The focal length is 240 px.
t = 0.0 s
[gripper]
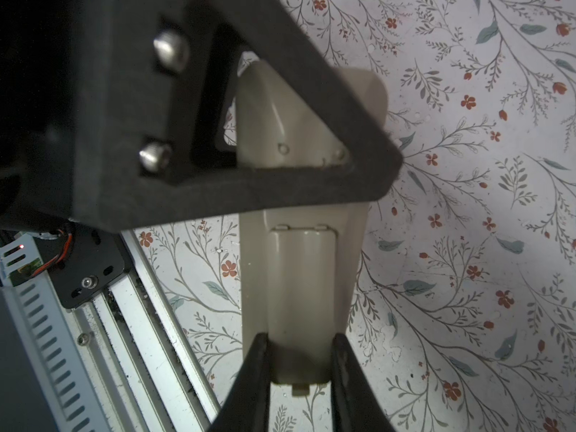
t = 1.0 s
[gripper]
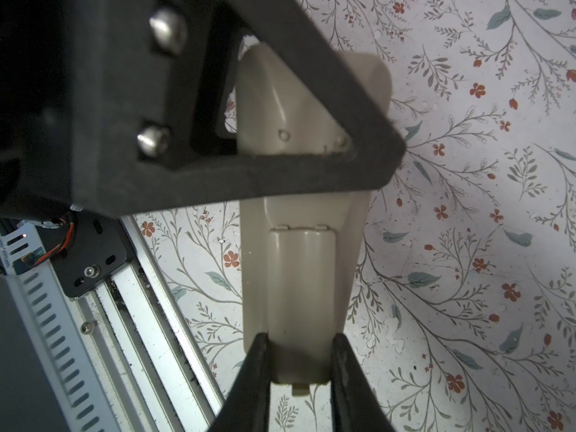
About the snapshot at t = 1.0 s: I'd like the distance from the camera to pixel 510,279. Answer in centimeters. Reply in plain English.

The depth is 22.2 cm.

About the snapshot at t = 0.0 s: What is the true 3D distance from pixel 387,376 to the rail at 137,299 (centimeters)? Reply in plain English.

Roughly 25.1 cm in a straight line.

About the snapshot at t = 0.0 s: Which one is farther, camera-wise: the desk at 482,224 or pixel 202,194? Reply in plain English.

The desk at 482,224 is the farther one.

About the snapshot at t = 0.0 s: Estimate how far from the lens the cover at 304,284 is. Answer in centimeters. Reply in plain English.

The depth is 8.1 cm.

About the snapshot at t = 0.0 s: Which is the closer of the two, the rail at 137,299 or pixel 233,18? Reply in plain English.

Closer: pixel 233,18

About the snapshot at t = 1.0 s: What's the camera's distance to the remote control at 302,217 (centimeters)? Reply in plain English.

About 8.1 cm.

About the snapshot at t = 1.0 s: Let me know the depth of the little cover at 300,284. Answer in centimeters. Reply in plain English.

About 8.1 cm from the camera.

